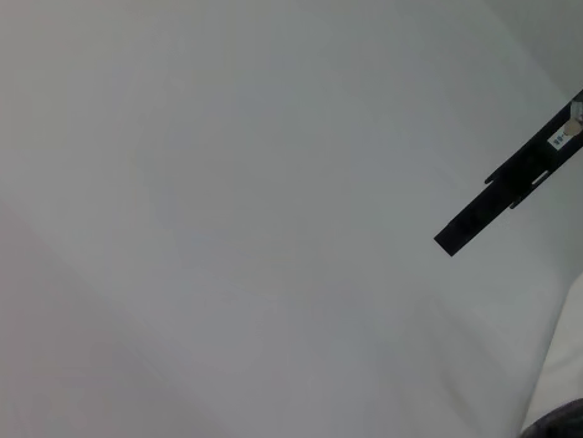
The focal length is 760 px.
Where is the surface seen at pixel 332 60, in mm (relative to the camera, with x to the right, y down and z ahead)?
(35, -136, 649)

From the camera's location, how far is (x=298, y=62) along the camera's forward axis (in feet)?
2.011

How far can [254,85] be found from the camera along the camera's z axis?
0.560m

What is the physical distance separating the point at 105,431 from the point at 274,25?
367 millimetres

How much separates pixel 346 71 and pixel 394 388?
28.3 cm

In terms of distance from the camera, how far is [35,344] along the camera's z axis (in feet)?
1.192

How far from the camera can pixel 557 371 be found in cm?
60.9

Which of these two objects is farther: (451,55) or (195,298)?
(451,55)

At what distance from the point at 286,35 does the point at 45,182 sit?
0.281 metres

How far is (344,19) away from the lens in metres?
0.697

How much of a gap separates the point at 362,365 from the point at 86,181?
0.701 ft

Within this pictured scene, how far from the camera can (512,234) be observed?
2.341 feet

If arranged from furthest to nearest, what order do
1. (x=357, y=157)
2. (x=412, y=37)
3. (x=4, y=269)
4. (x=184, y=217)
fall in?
(x=412, y=37), (x=357, y=157), (x=184, y=217), (x=4, y=269)

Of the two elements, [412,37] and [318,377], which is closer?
[318,377]

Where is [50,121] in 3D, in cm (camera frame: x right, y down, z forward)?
(-13.7, -5.5, 42.6)

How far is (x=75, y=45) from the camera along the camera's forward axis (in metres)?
0.462

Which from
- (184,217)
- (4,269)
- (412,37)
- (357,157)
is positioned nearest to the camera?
(4,269)

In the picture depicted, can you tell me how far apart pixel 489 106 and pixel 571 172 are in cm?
13.4

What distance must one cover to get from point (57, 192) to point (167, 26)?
0.560 ft

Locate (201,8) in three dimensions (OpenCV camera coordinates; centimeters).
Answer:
(-6.6, -15.7, 56.0)

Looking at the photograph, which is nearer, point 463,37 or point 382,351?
point 382,351

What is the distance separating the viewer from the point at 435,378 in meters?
0.542

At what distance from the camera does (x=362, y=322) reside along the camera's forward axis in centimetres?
51.8
